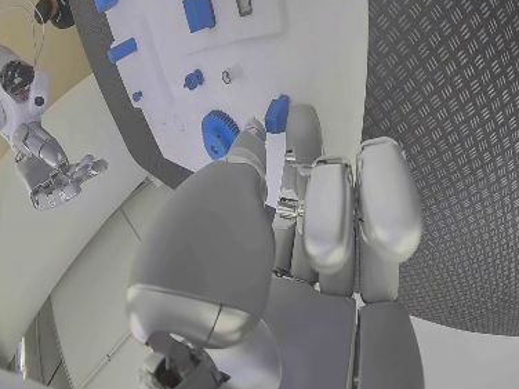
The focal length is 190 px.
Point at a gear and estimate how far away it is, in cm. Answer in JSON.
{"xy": [220, 131], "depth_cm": 19.5}
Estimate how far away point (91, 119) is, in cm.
101.9
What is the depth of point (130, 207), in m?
1.28
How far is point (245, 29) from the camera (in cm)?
11.9
